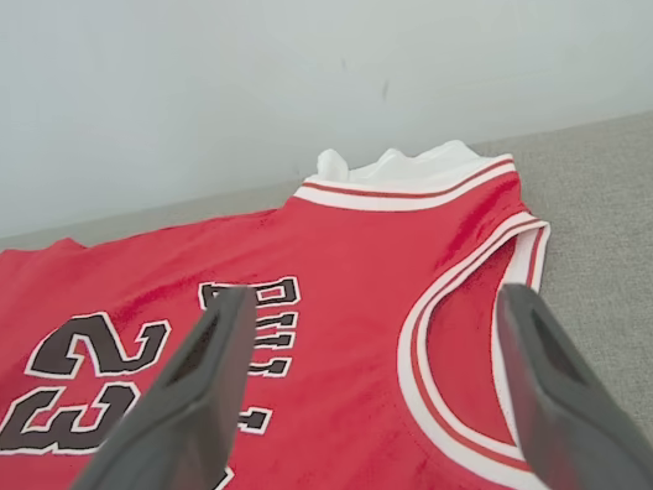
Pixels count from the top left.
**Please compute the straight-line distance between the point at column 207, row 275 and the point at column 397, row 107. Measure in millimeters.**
304 mm

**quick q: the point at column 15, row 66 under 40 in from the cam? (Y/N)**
Y

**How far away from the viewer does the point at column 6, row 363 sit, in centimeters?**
37.8 cm

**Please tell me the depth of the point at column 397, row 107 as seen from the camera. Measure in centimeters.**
60.4 cm

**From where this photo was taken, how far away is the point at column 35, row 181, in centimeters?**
73.6 cm

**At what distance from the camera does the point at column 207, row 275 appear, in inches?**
15.2 in

